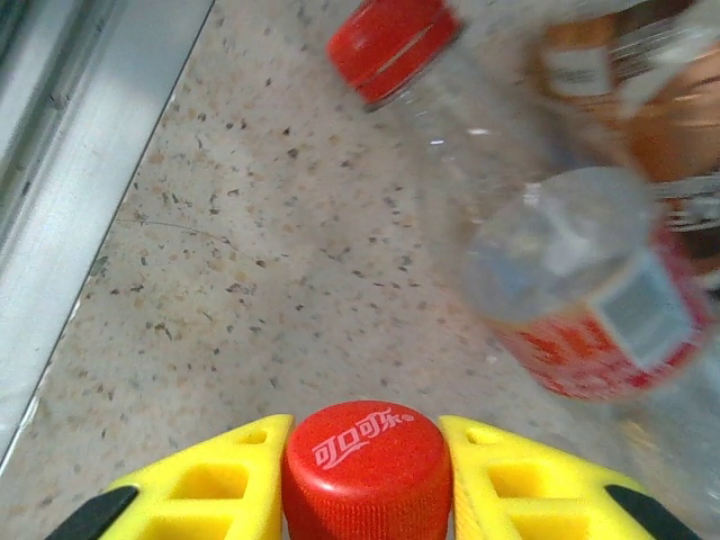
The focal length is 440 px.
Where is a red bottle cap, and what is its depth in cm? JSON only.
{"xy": [366, 456], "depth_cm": 7.4}
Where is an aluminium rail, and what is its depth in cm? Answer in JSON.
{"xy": [68, 191], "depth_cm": 12.3}
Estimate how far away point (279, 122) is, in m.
0.130
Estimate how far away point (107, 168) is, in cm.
12.4
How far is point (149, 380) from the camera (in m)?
0.128
